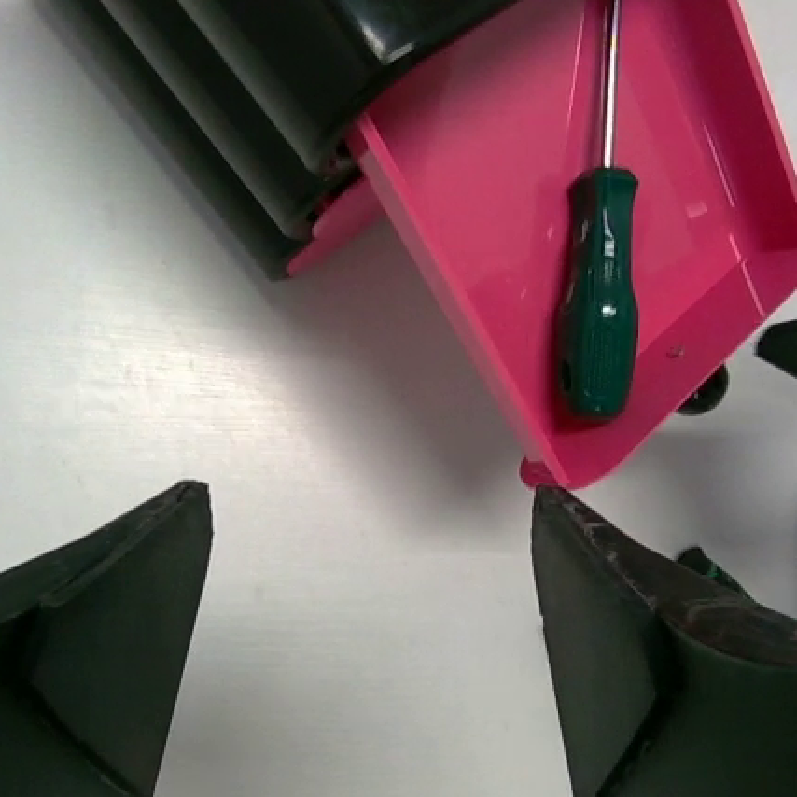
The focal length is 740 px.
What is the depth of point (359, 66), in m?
0.21
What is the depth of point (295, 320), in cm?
37.3
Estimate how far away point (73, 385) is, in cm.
34.0
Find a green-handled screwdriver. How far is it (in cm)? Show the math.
Position in the image: (598, 316)
Edges: (572, 190), (637, 190)
Span in pixels = 637 − 572 = 65 px
Real span ≈ 2.6 cm
Distance from the camera = focal length × real span ÷ span in pixels = 740 × 2.6 ÷ 65 = 29.6 cm
